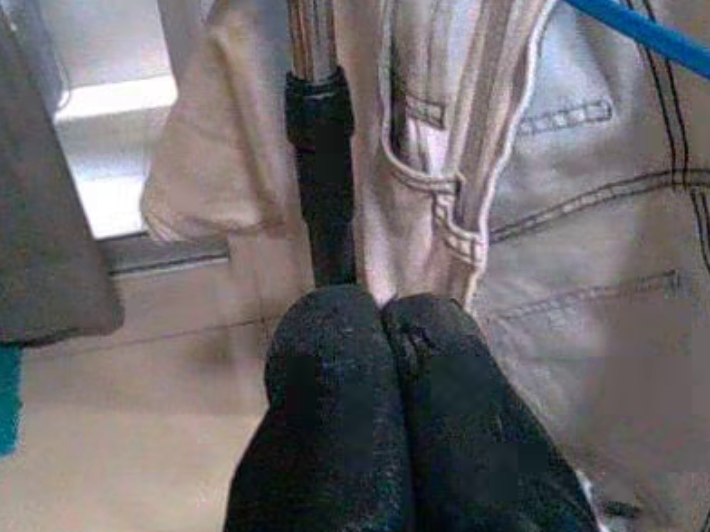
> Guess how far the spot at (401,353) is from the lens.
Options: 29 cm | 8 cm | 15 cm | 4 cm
8 cm
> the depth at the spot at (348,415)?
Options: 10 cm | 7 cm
7 cm
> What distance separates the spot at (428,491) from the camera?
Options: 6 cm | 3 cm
6 cm
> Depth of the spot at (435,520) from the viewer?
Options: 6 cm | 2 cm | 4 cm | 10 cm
6 cm
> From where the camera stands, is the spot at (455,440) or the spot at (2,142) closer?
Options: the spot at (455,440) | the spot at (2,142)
the spot at (455,440)
